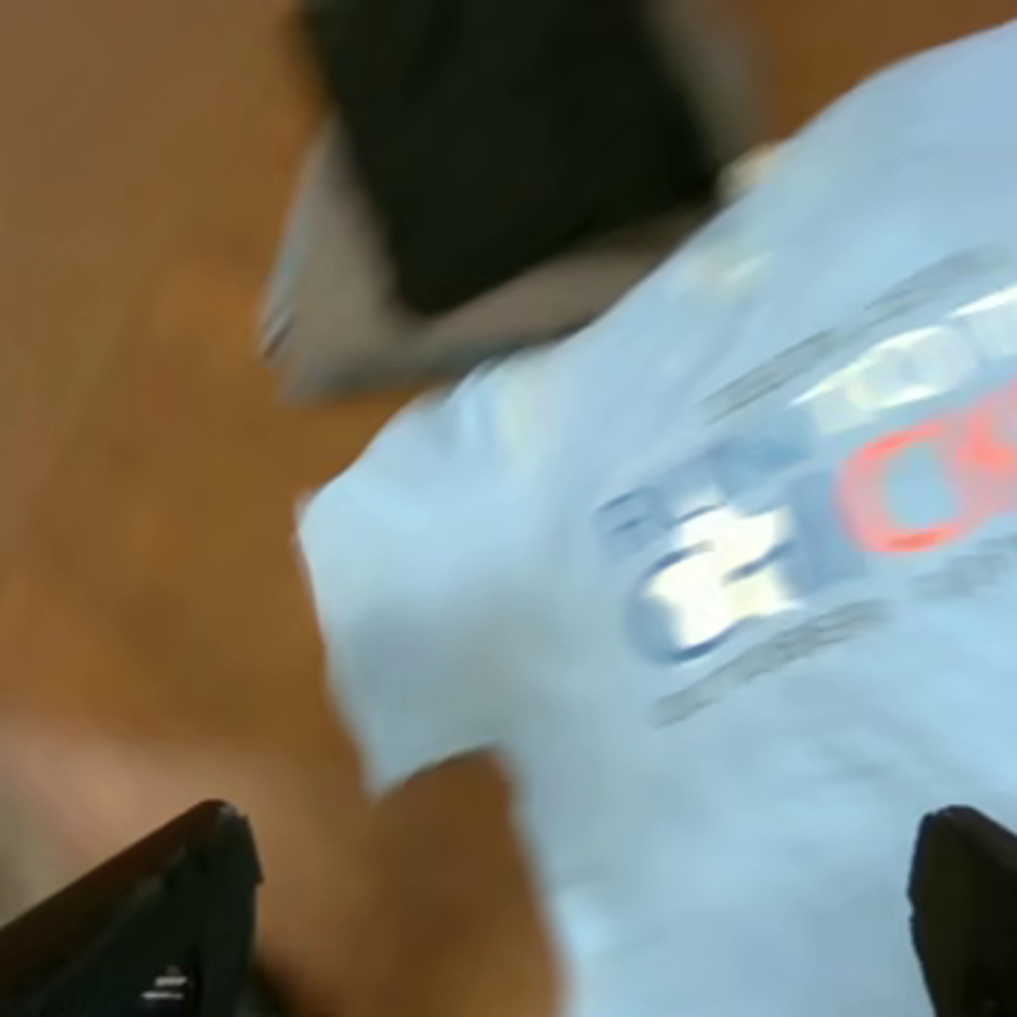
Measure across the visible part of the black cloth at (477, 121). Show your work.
Physical size: about 17.5 cm
Opposite edges: (357, 164), (660, 57)
Size in pixels = sqrt((660 - 357)^2 + (164 - 57)^2) = 321 px
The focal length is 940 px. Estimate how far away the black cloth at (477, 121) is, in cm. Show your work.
Distance = focal length * physical size / size in pixels = 940 * 17.5 / 321 = 51.2 cm
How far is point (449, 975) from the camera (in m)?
0.48
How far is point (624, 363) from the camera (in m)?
0.54
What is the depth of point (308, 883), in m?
0.55
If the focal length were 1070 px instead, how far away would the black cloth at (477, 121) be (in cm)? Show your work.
Distance = focal length * physical size / size in pixels = 1070 * 17.5 / 321 = 58.3 cm
